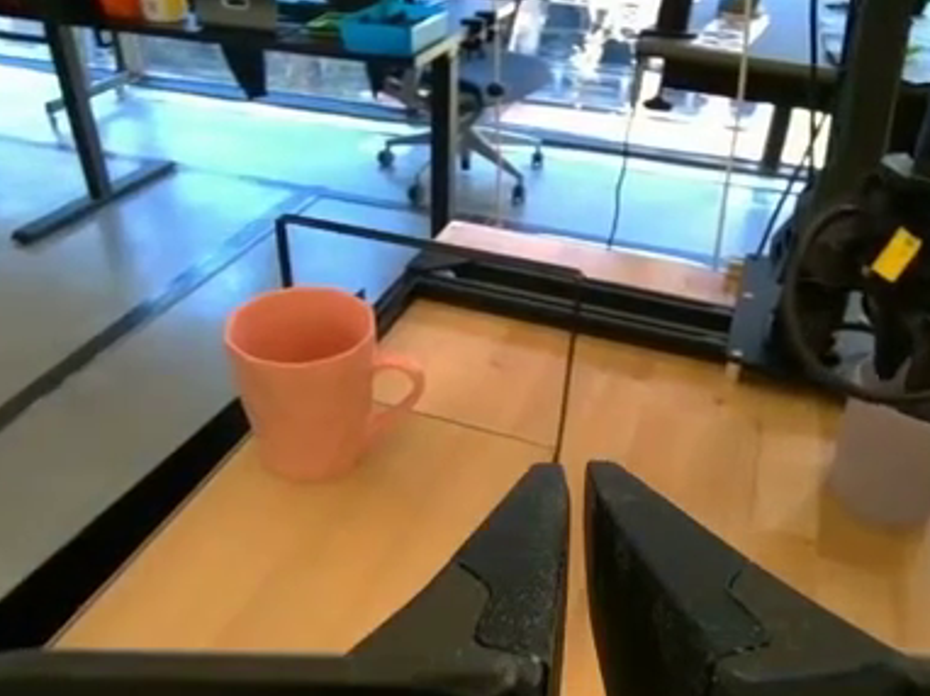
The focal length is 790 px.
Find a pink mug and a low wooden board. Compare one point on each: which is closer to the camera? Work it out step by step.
Pink mug: pixel (312, 329), depth ~ 51.4 cm
Low wooden board: pixel (281, 563), depth ~ 45.4 cm
Compare the depths: 45.4 < 51.4
Closer: low wooden board
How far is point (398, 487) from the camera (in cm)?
51.0
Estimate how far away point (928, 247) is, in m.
0.44
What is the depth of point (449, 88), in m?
2.30
